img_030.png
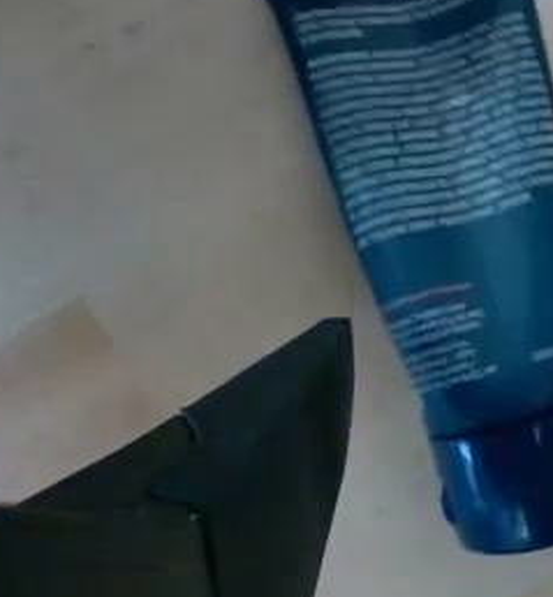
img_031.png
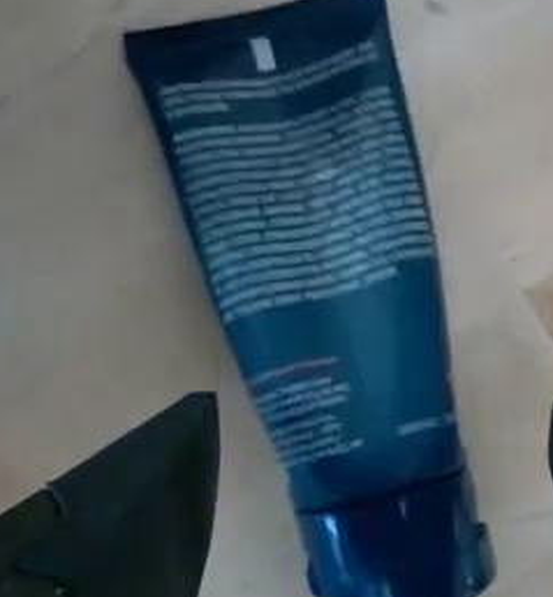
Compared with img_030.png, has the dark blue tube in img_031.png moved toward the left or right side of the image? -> left
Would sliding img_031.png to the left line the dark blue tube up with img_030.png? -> no
